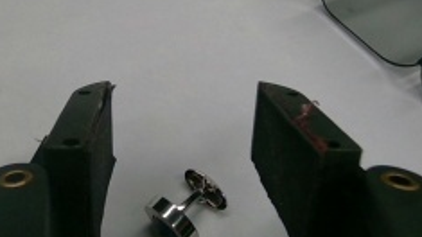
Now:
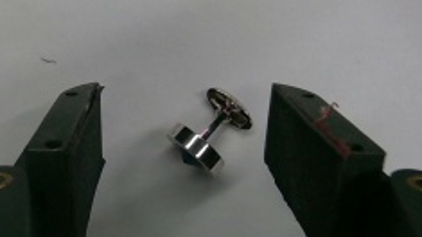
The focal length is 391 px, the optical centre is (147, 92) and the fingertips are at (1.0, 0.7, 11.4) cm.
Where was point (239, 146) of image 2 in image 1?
[215, 227]
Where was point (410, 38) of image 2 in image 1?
[370, 135]
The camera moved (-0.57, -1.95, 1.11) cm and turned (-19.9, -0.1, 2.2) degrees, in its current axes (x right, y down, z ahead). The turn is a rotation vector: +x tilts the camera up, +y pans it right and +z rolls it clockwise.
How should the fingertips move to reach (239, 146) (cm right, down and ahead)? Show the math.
In image 1: (215, 227)
Lens distortion: small
With the camera's turn undone = (215, 227) rotated by (19.9, 0.1, -2.2) degrees = (214, 84)
Disparity in y = 84 - 146 = -62 px
Pixels from centre = 84 - 92 = -8 px
Depth = (focal length · move down - pixels from centre · move ahead) / disparity = (391 · (-1.95) - (-8) · 1.11) / (-62) = (-762.45 - (-8.88)) / (-62) = -753.57 / (-62) = 12.2 cm
Right of the camera = (x - centre x) · depth / focal length = (239 - 147) · 12.2 / 391 = 2.9 cm
Down from the camera = (y - centre y) · depth / focal length = (146 - 92) · 12.2 / 391 = 1.7 cm
Offset = (right, down, depth) - fingertips = (2.9, 1.7, 12.2) - (1.0, 0.7, 11.4) = (1.9, 1.0, 0.8) cm
Would the fingertips close on that exact spot? maybe
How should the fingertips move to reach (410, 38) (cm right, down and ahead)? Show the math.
In image 1: (370, 135)
Lens distortion: small
With the camera's turn undone = (370, 135) rotated by (19.9, 0.1, -2.2) degrees = (376, -12)
Disparity in y = -12 - 38 = -50 px
Pixels from centre = -12 - 92 = -104 px
Depth = (focal length · move down - pixels from centre · move ahead) / disparity = (391 · (-1.95) - (-104) · 1.11) / (-50) = (-762.45 - (-115.44)) / (-50) = -647.01 / (-50) = 12.9 cm
Right of the camera = (x - centre x) · depth / focal length = (410 - 147) · 12.9 / 391 = 8.7 cm
Down from the camera = (y - centre y) · depth / focal length = (38 - 92) · 12.9 / 391 = -1.8 cm
Offset = (right, down, depth) - fingertips = (8.7, -1.8, 12.9) - (1.0, 0.7, 11.4) = (7.7, -2.5, 1.5) cm
Would the fingertips close on that exact spot? no
